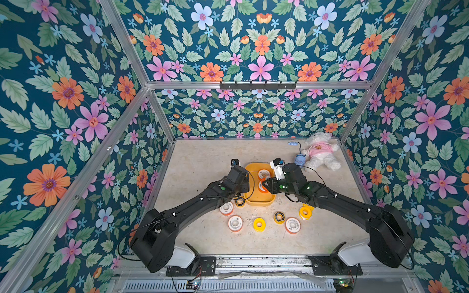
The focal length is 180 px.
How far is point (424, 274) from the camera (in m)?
0.698
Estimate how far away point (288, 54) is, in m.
0.843
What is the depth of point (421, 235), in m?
0.721
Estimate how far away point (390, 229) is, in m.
0.473
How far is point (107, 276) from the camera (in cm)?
71.7
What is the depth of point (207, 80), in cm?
93.8
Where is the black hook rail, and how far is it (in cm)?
(235, 86), 93.7 cm
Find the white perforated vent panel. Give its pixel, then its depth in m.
(288, 285), 0.713 m
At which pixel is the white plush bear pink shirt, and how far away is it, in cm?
(319, 150), 105.2 cm
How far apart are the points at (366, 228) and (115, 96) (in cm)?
102.4
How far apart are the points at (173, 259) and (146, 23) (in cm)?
91.2
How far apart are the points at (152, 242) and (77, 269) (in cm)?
39.3
